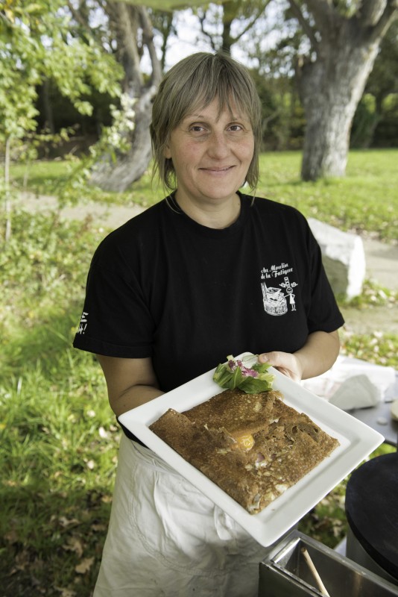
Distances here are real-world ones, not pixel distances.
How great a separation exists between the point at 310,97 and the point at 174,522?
34.9ft

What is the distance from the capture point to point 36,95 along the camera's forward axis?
4.86 metres

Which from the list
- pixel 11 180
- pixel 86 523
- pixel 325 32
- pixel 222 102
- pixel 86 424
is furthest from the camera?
pixel 325 32

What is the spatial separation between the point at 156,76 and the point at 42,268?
639 cm

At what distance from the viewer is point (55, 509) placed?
2.95 metres

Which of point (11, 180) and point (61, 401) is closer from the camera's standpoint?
point (61, 401)

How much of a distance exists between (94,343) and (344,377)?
2.08m

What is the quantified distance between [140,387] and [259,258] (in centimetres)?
63

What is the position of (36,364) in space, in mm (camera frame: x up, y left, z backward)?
(-569, 1406, -4152)

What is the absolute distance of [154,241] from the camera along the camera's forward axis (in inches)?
64.6

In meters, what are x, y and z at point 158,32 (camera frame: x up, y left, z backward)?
(8.04, 1.23, -14.55)

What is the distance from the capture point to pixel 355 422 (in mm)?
1481

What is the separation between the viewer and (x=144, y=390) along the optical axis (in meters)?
1.63

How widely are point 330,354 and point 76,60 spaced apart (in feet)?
13.8

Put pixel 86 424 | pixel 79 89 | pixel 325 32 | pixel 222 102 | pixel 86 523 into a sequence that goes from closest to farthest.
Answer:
pixel 222 102
pixel 86 523
pixel 86 424
pixel 79 89
pixel 325 32

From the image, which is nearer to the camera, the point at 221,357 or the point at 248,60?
the point at 221,357

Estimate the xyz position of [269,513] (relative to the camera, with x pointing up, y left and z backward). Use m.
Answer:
(-0.55, -0.18, -1.24)

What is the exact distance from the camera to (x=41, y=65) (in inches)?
174

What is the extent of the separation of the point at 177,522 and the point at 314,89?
10.6 meters

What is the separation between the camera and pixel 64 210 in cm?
700

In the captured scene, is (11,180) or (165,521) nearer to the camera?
(165,521)

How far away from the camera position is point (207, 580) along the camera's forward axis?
182cm

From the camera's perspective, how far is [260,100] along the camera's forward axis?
5.77 feet
